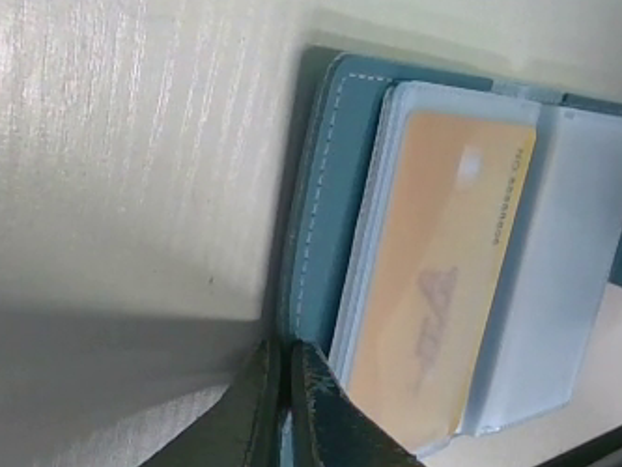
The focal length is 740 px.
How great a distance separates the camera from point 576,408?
31.4 cm

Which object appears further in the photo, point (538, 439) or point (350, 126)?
point (538, 439)

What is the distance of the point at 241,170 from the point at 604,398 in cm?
26.8

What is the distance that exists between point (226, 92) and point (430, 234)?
0.064 metres

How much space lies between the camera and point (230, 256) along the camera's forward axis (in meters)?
0.138

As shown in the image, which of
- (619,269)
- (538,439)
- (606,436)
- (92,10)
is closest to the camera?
(92,10)

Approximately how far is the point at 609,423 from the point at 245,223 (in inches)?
11.42

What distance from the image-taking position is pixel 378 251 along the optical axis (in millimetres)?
156

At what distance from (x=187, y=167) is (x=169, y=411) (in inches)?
1.85

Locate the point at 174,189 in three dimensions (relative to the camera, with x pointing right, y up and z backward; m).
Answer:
(-0.023, 0.007, -0.124)

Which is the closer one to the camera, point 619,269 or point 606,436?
point 619,269

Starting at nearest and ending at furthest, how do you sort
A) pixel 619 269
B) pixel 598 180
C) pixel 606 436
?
pixel 598 180
pixel 619 269
pixel 606 436

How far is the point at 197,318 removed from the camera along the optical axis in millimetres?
136

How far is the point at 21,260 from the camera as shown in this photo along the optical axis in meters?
0.107

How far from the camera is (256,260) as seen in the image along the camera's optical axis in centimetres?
14.3

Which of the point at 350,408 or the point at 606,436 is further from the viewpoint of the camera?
the point at 606,436

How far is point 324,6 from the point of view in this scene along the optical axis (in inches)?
5.42

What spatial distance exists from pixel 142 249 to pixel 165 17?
0.037 metres

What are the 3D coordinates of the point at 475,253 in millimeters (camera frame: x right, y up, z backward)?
(41, -5, -185)

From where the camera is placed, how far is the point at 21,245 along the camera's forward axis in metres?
0.106

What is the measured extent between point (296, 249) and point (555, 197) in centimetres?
9.2

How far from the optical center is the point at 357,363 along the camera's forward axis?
0.164 m

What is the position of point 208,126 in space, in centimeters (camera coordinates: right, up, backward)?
(-1.8, 1.8, -12.5)
